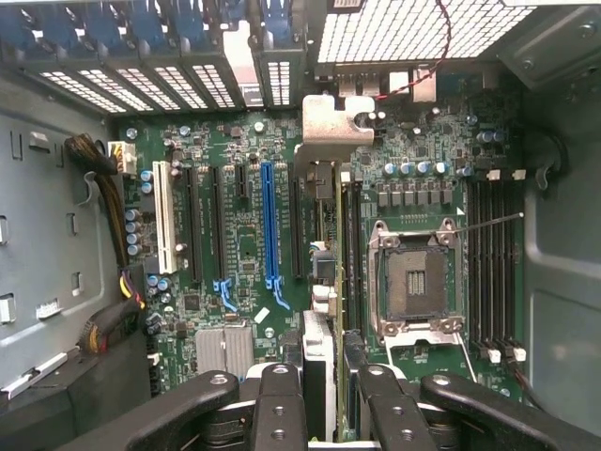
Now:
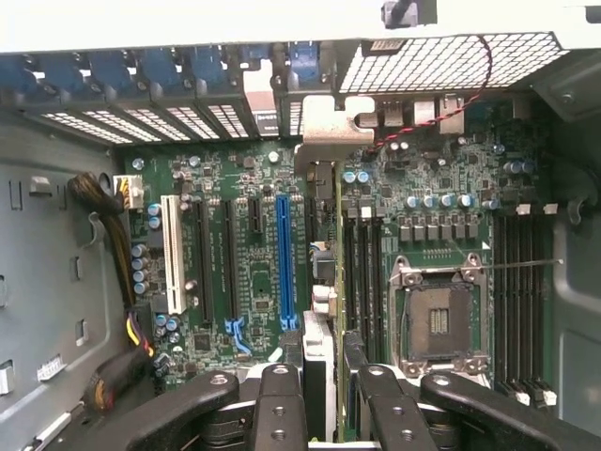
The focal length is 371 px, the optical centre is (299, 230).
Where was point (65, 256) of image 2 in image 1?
[62, 211]
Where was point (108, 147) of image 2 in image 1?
[103, 116]
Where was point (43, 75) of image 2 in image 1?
[41, 34]
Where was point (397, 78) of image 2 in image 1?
[370, 46]
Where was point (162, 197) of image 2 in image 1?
[154, 163]
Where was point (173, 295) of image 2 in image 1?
[164, 255]
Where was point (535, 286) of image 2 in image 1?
[507, 249]
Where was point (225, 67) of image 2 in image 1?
[207, 27]
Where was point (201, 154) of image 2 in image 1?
[191, 124]
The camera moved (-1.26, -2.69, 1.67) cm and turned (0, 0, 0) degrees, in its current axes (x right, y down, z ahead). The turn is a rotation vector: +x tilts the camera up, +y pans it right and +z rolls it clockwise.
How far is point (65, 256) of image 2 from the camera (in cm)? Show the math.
In image 1: (62, 211)
Lens distortion: small
With the camera's turn undone = (62, 211) rotated by (0, 0, 0) degrees = (62, 211)
Shift in y = 211 - 256 = -45 px
Pixels from centre = 211 - 230 = -19 px
Depth = (focal length * move down - pixels from centre * move ahead) / shift = (371 * (-2.69) - (-19) * 1.67) / (-45) = (-997.99 - (-31.73)) / (-45) = -966.26 / (-45) = 21.5 cm
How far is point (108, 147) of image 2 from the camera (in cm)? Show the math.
In image 1: (103, 116)
Lens distortion: small
With the camera's turn undone = (103, 116) rotated by (0, 0, 0) degrees = (103, 116)
Shift in y = 116 - 147 = -31 px
Pixels from centre = 116 - 230 = -114 px
Depth = (focal length * move down - pixels from centre * move ahead) / shift = (371 * (-2.69) - (-114) * 1.67) / (-31) = (-997.99 - (-190.38)) / (-31) = -807.61 / (-31) = 26.1 cm
